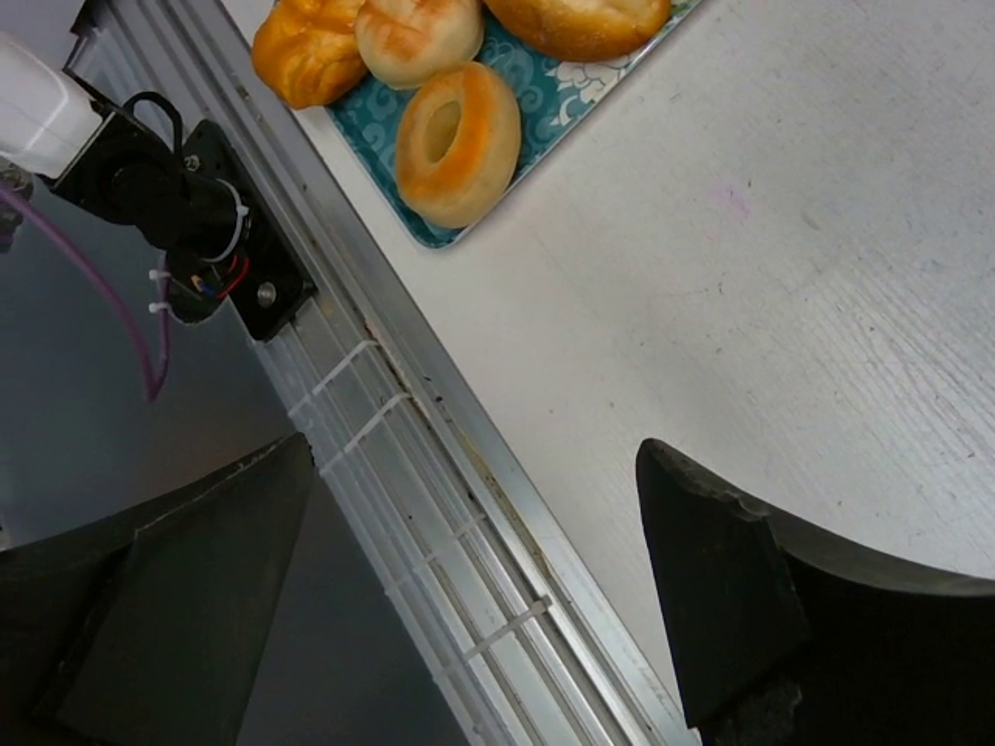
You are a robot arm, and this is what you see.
If a sideways scanning beam hits the round pastry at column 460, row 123 after the croissant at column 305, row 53, is it travelling toward the left or right?
A) left B) right
B
After spinning the image a half circle, would the croissant lie left or right of centre?
A) left B) right
B
